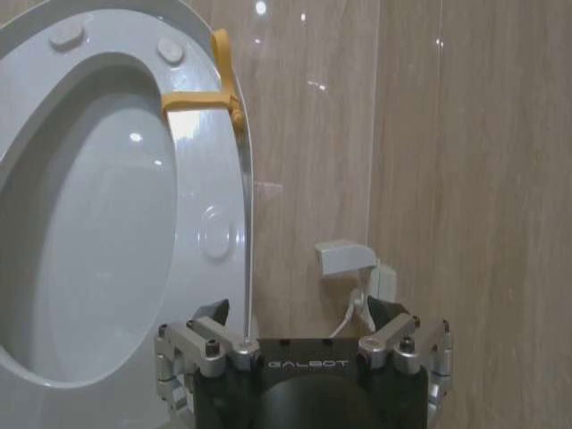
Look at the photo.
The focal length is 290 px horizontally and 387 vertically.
From the camera's point of view, which is nearer: point [297, 97] or point [215, 82]? -> Point [215, 82]
Find out if point [95, 291] is farther than 53 cm from the camera -> No
What margin of depth does point [58, 204] have over point [7, 344] (cm)? -> 5.4 cm
Compute the norm of the vector from point [297, 97] to point [475, 383]. [cm] -> 54.0 cm
Estimate depth: point [475, 383]. [cm] -> 39.8 cm
Find the depth of point [312, 210]. [cm] -> 67.3 cm
